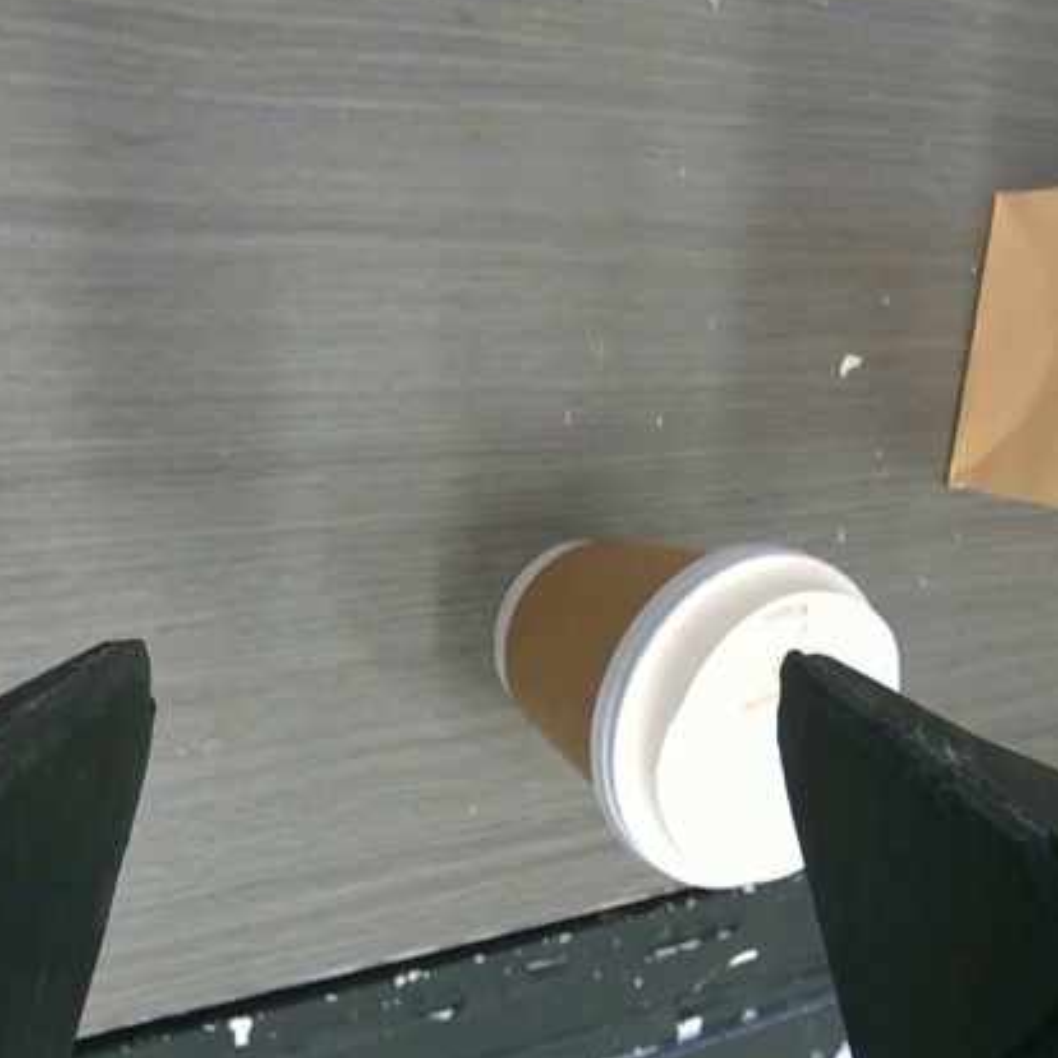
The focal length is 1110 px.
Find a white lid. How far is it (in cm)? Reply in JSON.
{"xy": [686, 752], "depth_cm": 26.0}
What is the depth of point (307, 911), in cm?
34.1
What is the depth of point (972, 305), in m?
0.415
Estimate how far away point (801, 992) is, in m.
0.445
